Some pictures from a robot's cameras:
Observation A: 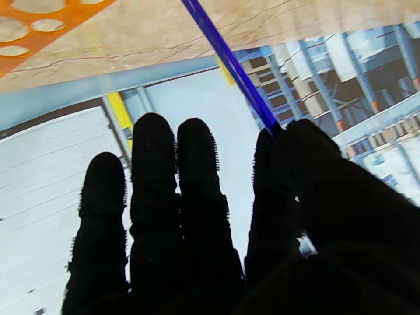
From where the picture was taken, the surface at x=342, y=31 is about 565 mm away.
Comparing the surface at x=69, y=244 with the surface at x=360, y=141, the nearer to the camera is the surface at x=69, y=244.
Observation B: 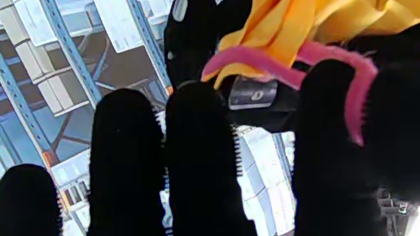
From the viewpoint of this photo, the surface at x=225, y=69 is 139 mm away.
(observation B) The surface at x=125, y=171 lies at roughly 114 mm from the camera.
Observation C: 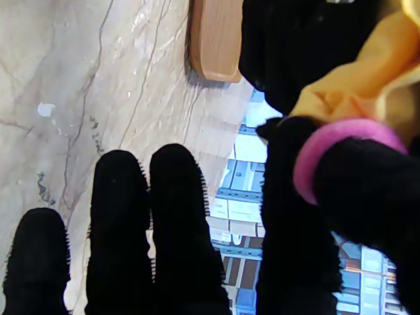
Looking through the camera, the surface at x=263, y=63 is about 144 mm away.
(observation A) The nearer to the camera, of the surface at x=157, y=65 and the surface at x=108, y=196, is the surface at x=108, y=196.
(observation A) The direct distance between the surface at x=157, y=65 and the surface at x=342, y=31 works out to 457 mm.
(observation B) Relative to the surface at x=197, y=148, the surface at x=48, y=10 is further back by 466 mm.
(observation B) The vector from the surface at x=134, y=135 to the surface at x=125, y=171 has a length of 10 mm.
